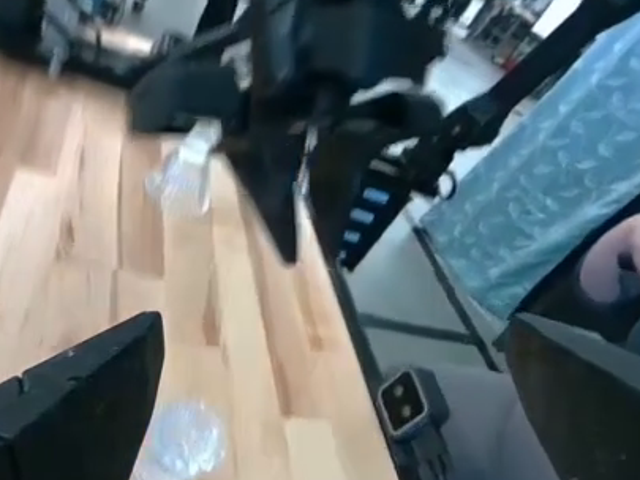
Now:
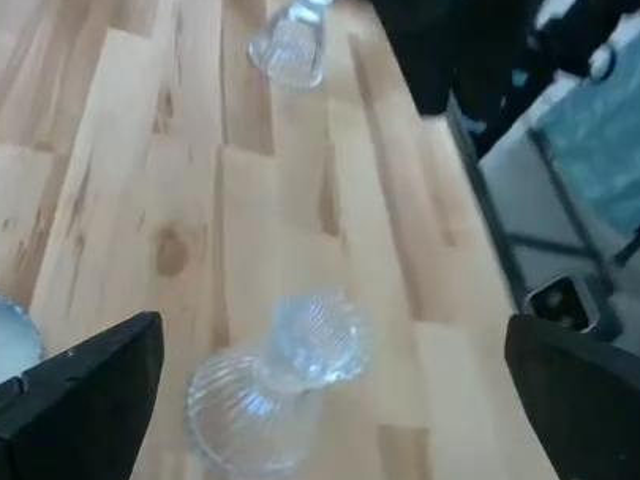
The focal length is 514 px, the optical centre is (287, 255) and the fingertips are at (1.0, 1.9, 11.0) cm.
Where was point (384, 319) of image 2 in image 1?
[257, 417]
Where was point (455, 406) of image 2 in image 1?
out of view
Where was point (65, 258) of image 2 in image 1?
out of view
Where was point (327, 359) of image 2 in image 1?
[192, 456]
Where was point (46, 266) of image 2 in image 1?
out of view
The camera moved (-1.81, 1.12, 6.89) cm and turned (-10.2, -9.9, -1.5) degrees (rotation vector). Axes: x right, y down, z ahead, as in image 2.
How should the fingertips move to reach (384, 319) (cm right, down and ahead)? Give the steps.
In image 1: (257, 417)
Lens distortion: small
Corrected for the turn = (257, 417) rotated by (10.2, 9.9, 1.5) degrees = (343, 321)
Disparity in x = 343 − 384 = -41 px
Pixels from centre = 343 − 287 = 56 px
Depth = (focal length × move right − pixels from centre × move ahead) / disparity = (514 × (-1.81) − 56 × 6.89) / (-41) = (-930.34 − 385.84) / (-41) = -1316.18 / (-41) = 32.1 cm
Right of the camera = (x − centre x) × depth / focal length = (384 − 287) × 32.1 / 514 = 6.1 cm
Down from the camera = (y − centre y) × depth / focal length = (319 − 255) × 32.1 / 514 = 4.0 cm
From the fingertips = (right, down, depth) − fingertips = (6.1, 4.0, 32.1) − (1.0, 1.9, 11.0) = (5.1, 2.1, 21.1) cm
If I closed now, would that point be between the fingertips? no
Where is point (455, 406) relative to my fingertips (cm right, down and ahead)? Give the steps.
In image 1: out of view, so can't triangulate
Estimated depth ≈ 30.6 cm
Right of the camera = (x − centre x) × depth / focal length = (455 − 287) × 30.6 / 514 = 10.0 cm
Down from the camera = (y − centre y) × depth / focal length = (406 − 255) × 30.6 / 514 = 9.0 cm
From the fingertips = (right, down, depth) − fingertips = (10.0, 9.0, 30.6) − (1.0, 1.9, 11.0) = (9.0, 7.1, 19.6) cm
If I closed now, would that point be between the fingertips? no
